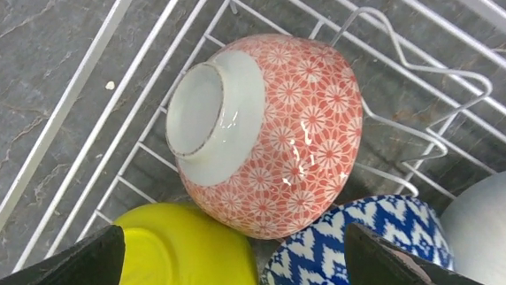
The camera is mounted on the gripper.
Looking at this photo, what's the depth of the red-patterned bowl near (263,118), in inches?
7 in.
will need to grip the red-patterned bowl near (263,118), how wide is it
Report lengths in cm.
10 cm.
